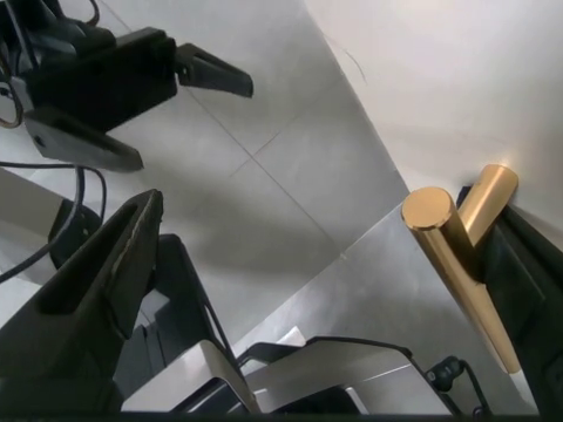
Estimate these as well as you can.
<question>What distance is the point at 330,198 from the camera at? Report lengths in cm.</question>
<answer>98.9 cm</answer>
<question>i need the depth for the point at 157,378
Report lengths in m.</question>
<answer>0.455 m</answer>
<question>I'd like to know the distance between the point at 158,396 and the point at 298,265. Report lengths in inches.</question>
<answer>27.1 in</answer>
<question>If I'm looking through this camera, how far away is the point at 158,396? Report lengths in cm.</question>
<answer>44.0 cm</answer>
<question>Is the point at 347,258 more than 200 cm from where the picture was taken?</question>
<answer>No</answer>
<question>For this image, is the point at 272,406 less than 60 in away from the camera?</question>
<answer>Yes</answer>
